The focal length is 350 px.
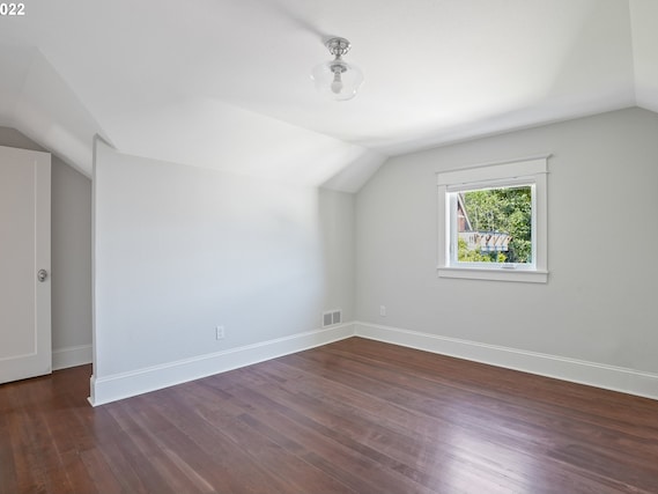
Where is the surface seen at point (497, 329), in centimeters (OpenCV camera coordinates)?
(180, 87, 371)

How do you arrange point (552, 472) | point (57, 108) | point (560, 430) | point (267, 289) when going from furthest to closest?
point (267, 289) > point (57, 108) > point (560, 430) > point (552, 472)

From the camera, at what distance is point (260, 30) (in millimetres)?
1930

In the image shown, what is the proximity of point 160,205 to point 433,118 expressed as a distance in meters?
2.63

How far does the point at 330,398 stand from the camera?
9.69 feet

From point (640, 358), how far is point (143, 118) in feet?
14.8

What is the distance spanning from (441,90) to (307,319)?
9.92 ft

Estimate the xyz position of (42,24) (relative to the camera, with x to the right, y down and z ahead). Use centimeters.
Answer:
(-150, -117, 192)

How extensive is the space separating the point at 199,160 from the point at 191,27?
65.2 inches

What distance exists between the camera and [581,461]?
6.64 ft

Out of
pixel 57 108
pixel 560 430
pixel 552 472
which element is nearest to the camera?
pixel 552 472

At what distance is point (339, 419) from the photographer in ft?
8.49

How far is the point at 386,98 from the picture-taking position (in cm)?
285

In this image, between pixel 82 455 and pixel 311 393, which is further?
pixel 311 393

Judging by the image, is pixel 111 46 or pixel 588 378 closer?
pixel 111 46

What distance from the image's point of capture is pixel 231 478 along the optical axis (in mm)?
1951

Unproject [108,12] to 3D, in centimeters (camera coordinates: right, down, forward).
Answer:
(-109, -117, 180)

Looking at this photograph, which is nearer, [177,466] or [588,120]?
[177,466]

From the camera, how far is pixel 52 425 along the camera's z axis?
2.58m

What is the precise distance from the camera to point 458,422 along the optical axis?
2.51 meters

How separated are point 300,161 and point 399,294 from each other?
6.88ft

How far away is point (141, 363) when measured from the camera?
10.4 feet

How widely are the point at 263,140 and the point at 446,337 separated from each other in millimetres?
2984
